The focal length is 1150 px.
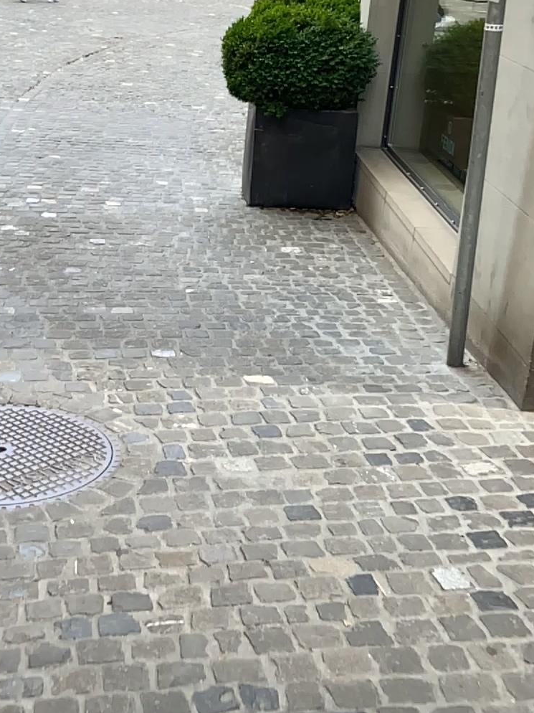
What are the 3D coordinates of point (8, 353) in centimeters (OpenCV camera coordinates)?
(-93, -1, 411)

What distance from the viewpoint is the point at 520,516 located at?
3.14 metres

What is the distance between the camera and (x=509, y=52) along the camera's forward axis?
3.97m

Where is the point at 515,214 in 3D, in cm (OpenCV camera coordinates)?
(84, -48, 391)

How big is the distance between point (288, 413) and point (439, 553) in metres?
0.95

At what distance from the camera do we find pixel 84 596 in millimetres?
2679

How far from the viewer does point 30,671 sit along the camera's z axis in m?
2.40

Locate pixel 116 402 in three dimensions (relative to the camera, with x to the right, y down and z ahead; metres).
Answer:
(-0.49, 0.15, 3.78)

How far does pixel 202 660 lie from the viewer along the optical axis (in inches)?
97.3

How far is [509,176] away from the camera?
13.0 ft

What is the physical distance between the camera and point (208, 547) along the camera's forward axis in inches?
115

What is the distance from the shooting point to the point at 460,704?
2.38 m

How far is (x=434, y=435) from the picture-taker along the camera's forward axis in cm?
364
